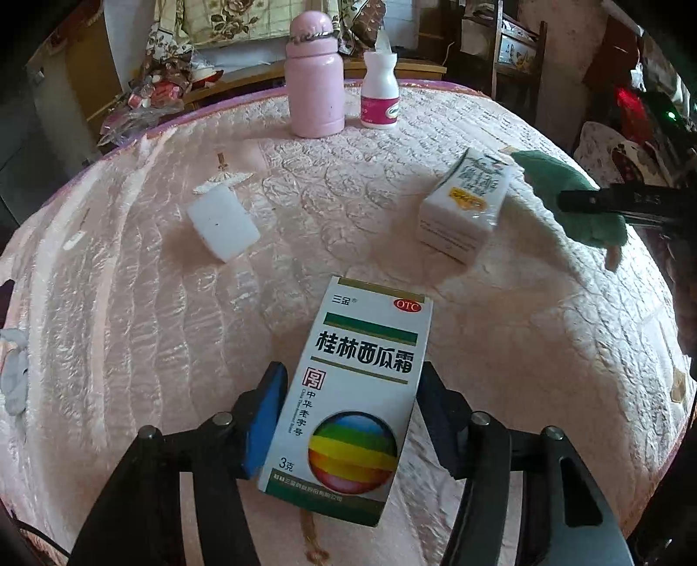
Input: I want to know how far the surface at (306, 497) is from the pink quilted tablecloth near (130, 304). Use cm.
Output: 20.1 cm.
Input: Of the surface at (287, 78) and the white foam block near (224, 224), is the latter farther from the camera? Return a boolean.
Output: False
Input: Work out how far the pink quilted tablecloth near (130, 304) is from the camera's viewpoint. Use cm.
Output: 16.8 cm.
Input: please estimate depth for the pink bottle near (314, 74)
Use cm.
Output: 21.3 cm.
